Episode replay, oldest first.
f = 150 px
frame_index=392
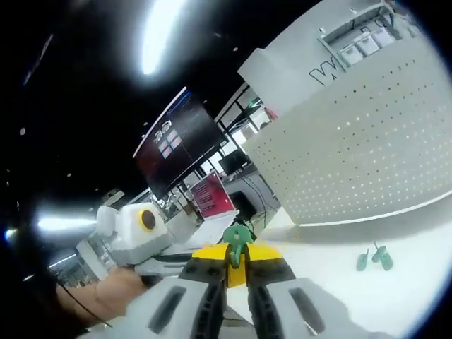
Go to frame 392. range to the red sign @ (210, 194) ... 83.6 cm
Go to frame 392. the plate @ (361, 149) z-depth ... 23.5 cm
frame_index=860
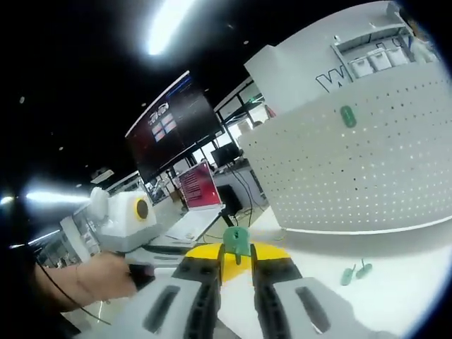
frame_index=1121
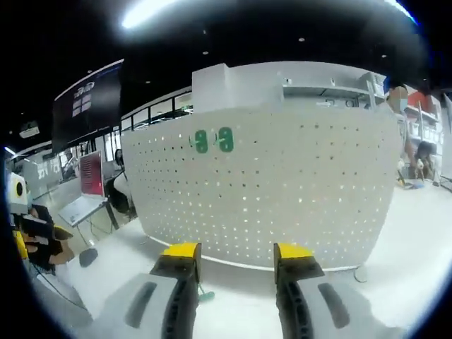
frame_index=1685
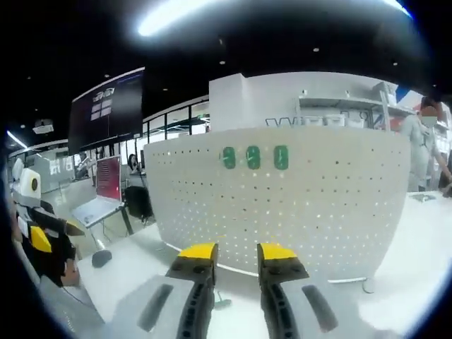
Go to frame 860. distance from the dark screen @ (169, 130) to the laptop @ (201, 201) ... 42.2 cm
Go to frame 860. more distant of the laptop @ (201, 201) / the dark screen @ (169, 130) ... the laptop
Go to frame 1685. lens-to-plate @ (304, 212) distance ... 25.9 cm
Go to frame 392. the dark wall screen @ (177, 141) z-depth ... 69.9 cm
